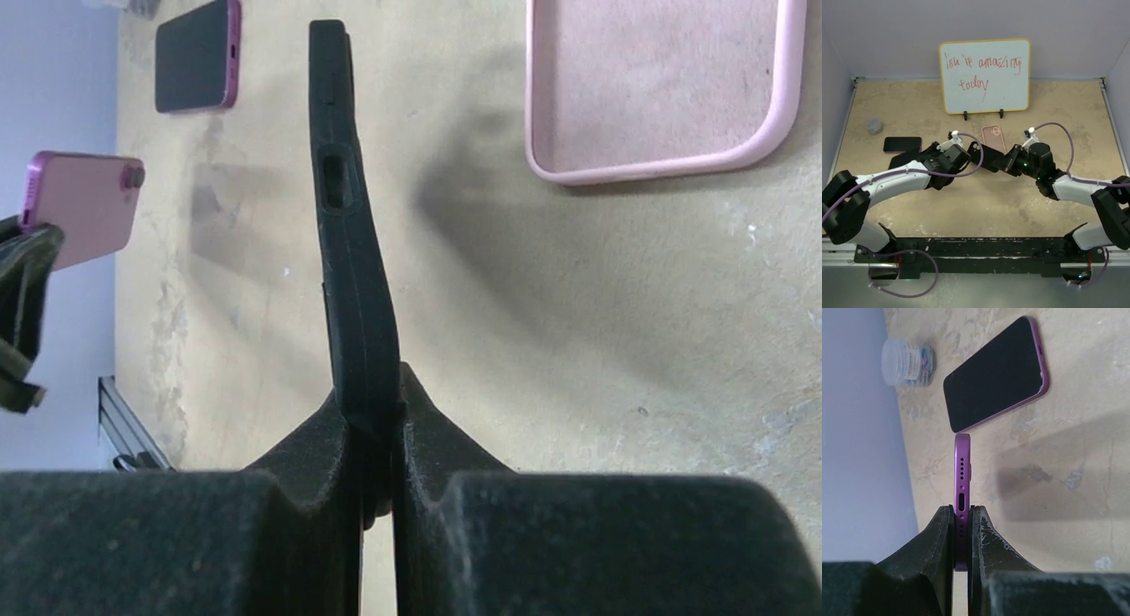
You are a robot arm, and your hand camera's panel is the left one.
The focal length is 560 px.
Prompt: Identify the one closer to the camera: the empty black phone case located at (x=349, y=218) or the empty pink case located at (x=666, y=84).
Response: The empty black phone case.

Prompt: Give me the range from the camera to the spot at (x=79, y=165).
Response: 31.3 cm.

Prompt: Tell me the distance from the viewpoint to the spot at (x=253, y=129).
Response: 35.8 cm.

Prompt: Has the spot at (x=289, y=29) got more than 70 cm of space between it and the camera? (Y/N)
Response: N.

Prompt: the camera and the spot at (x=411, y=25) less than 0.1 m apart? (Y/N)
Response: N.

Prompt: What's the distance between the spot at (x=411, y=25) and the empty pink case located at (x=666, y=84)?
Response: 12.4 cm.

